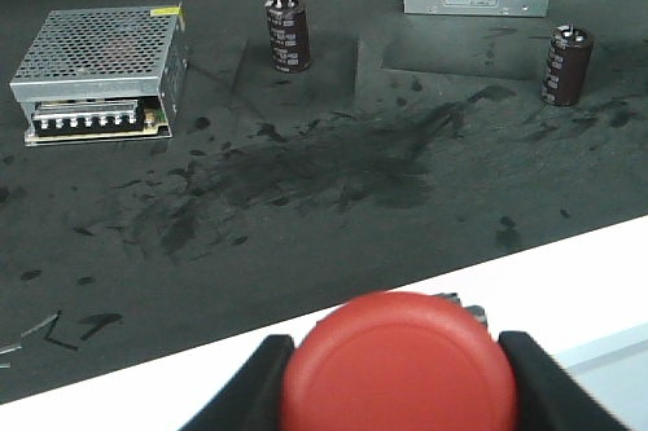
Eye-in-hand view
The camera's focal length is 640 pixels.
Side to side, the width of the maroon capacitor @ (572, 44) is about 29 mm.
